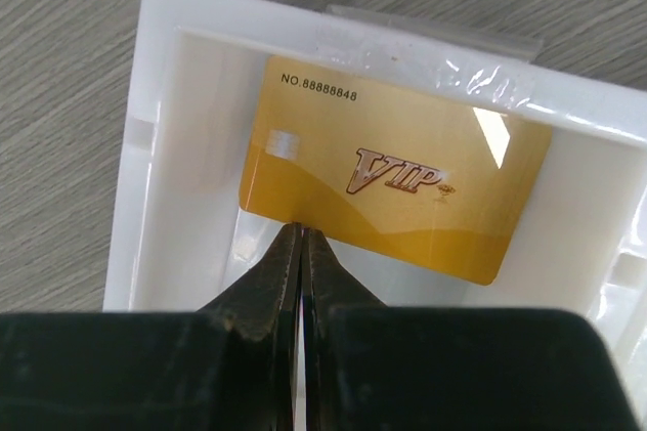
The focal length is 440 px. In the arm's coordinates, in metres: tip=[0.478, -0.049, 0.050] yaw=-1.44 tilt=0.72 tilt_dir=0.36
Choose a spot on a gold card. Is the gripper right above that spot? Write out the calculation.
Gold card: at (400, 169)
Where the gripper would land: (317, 212)
Error right in the picture ≈ 0.032 m
Error up in the picture ≈ 0.023 m
Picture right, in the arm's axes = (cos(yaw), sin(yaw)) = (cos(-1.44), sin(-1.44)) = (0.130, -0.991)
Picture up, in the arm's axes = (-sin(yaw), cos(yaw)) = (0.991, 0.130)
Move = error right × picture right + error up × picture up = 0.032 × (0.130, -0.991) + 0.023 × (0.991, 0.130) = (0.027, -0.029) m
Goal = tip + move = (0.478, -0.049) + (0.027, -0.029) = (0.505, -0.078) m
Distance to move = √(0.027² + (-0.029)²) = 0.040 m
Lined up (within 0.02 m)? 0.040 ≥ 0.02, so no
